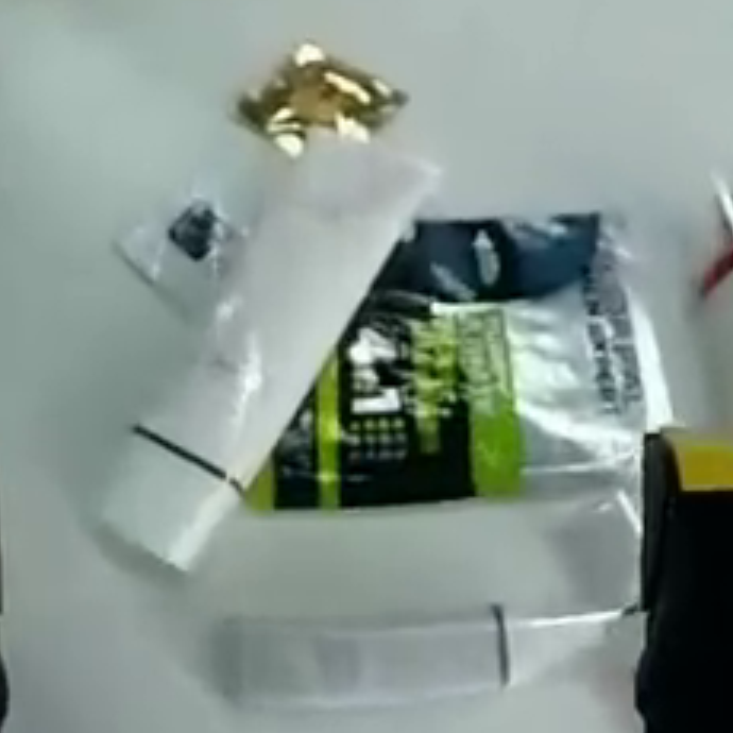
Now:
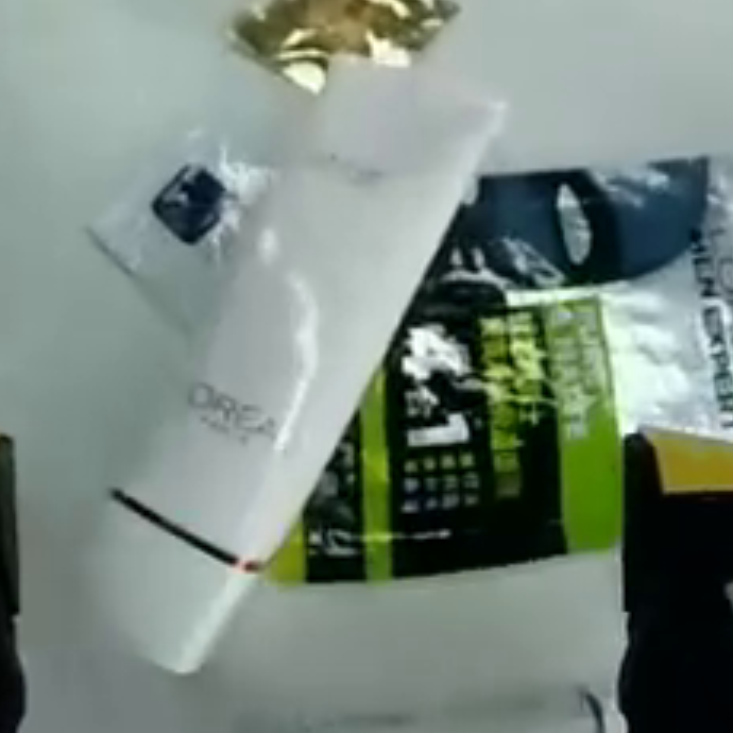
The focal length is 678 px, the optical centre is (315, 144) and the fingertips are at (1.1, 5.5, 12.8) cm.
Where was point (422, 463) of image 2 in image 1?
[363, 424]
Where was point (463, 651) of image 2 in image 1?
[396, 570]
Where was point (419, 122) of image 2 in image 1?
[373, 180]
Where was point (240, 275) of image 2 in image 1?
[233, 283]
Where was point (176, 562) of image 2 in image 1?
[178, 484]
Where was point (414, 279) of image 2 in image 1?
[362, 292]
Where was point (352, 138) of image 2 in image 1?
[322, 190]
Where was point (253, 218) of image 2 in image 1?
[245, 243]
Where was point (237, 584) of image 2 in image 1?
[221, 506]
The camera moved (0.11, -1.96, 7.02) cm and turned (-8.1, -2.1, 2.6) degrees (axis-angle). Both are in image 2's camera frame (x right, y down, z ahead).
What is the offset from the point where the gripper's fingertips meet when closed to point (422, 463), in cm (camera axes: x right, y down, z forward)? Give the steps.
In image 1: (363, 424)
Lens distortion: large, but it has little effect on this depth
With the camera's turn undone = (363, 424) rotated by (8.1, 2.1, -2.6) degrees = (395, 315)
Shift in y = 315 − 463 = -148 px
Pixels from centre = 315 − 144 = 171 px
Depth = (focal length × move down − pixels from centre × move ahead) / shift = (678 × (-1.96) − 171 × 7.02) / (-148) = (-1328.88 − 1200.42) / (-148) = -2529.3 / (-148) = 17.1 cm
Right of the camera ≈ 2.9 cm
Down from the camera ≈ 8.8 cm
Offset = (right, down, depth) − fingertips = (2.9, 8.8, 17.1) − (1.1, 5.5, 12.8) = (1.8, 3.3, 4.3) cm
Would closing now pinch that exact spot? no
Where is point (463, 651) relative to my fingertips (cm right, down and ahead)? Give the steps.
In image 1: (396, 570)
Lens distortion: too large to triangulate
Depth ≈ 13.8 cm
Right of the camera ≈ 3.9 cm
Down from the camera ≈ 13.3 cm
Offset = (right, down, depth) − fingertips = (3.9, 13.3, 13.8) − (1.1, 5.5, 12.8) = (2.8, 7.8, 1.0) cm
Would closing now pinch that exact spot? no
